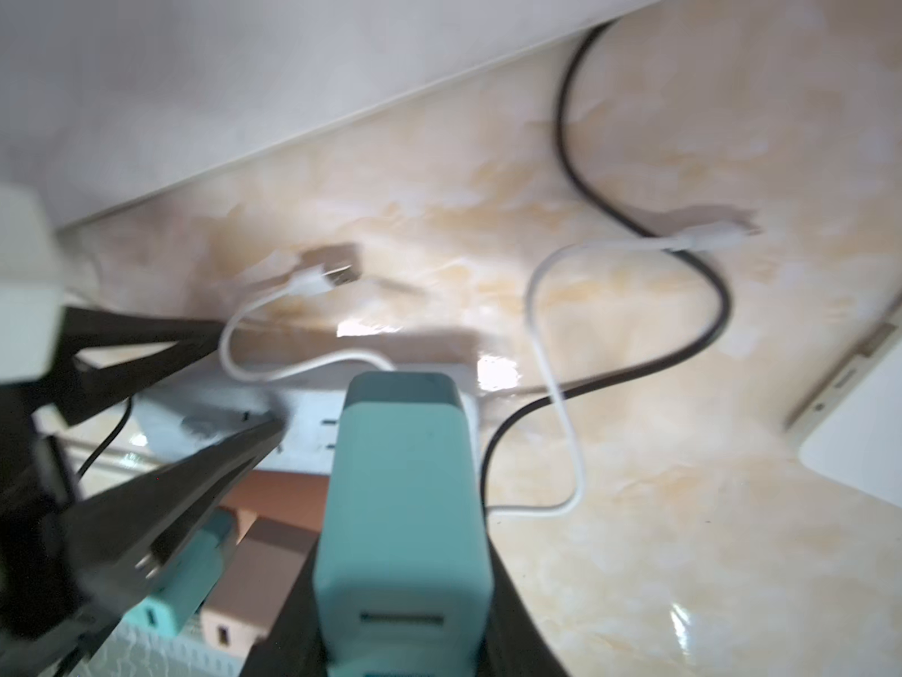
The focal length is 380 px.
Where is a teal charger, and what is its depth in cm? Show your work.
Position in the image: (401, 572)
Opposite edges: (323, 524), (483, 524)
Size in the image = 483 - 323 = 160 px
Physical size ≈ 2.7 cm
Distance = focal length * physical size / size in the image = 380 * 2.7 / 160 = 6.4 cm
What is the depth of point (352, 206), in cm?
16.2
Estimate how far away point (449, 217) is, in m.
0.156
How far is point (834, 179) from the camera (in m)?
0.126
